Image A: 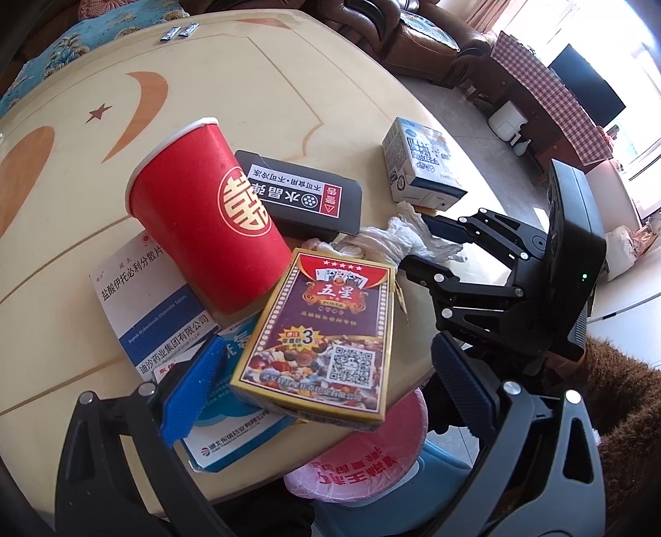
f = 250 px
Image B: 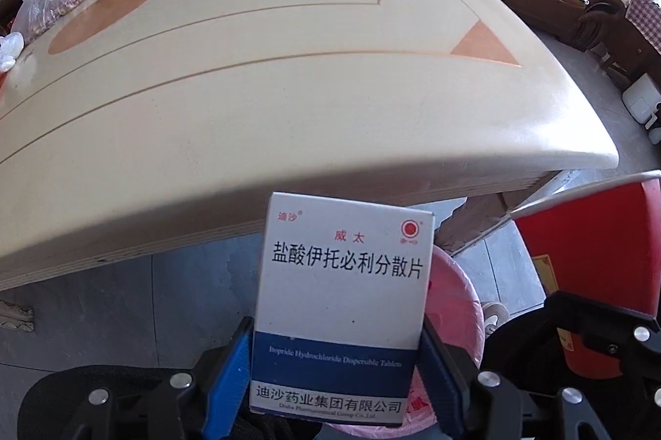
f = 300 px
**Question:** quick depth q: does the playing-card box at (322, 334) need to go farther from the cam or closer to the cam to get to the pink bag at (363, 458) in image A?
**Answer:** farther

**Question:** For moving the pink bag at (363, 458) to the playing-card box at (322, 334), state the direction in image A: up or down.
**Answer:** up

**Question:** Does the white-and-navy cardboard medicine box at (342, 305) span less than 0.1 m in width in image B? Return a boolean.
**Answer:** true

